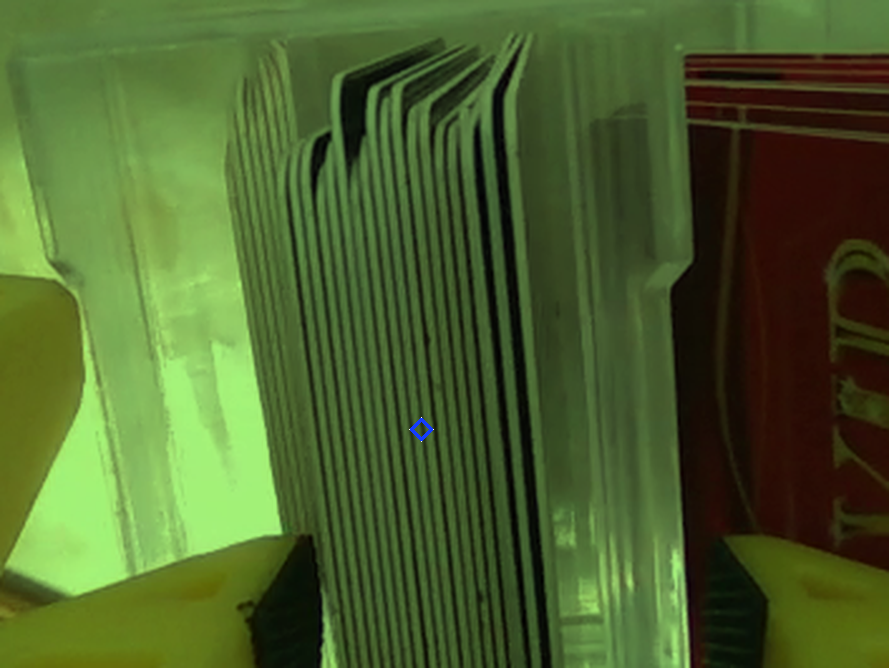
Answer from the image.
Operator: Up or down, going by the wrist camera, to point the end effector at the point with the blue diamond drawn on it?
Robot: Up.
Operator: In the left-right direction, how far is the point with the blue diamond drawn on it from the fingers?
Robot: Left by 0.8 centimeters.
